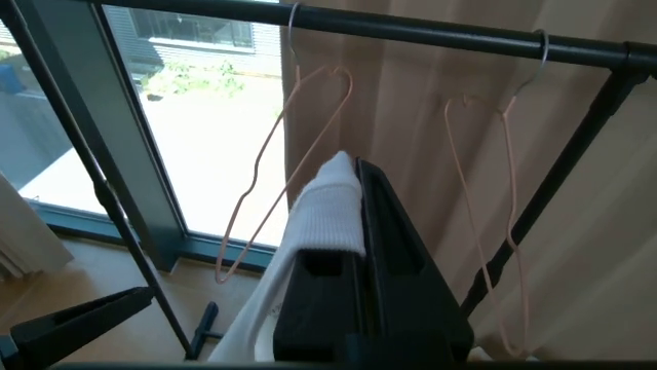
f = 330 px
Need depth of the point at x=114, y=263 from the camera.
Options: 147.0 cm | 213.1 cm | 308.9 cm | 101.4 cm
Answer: 147.0 cm
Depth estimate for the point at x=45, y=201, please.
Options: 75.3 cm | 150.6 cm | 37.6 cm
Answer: 150.6 cm
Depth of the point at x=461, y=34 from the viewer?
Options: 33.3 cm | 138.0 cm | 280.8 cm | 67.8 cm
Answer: 33.3 cm
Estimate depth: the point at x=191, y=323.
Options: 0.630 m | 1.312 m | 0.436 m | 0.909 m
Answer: 1.312 m
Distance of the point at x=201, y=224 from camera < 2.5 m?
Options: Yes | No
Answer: Yes
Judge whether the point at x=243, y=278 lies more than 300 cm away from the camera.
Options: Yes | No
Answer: No
